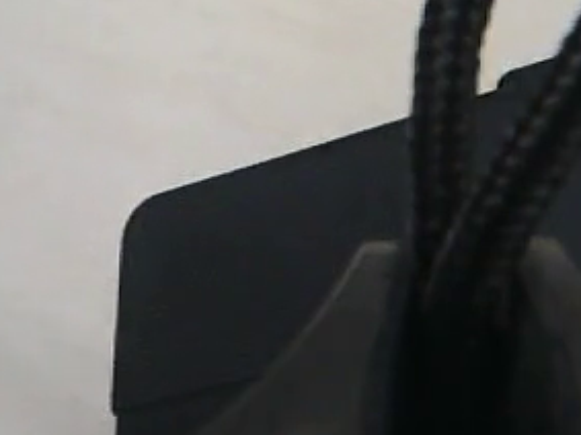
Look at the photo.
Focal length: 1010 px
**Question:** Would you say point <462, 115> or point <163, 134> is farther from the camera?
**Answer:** point <163, 134>

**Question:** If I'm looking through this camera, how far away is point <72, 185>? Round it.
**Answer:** 41 cm

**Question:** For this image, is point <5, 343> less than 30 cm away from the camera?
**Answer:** no

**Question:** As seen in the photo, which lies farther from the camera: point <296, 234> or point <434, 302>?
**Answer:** point <296, 234>

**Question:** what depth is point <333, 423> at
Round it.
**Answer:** 8 cm

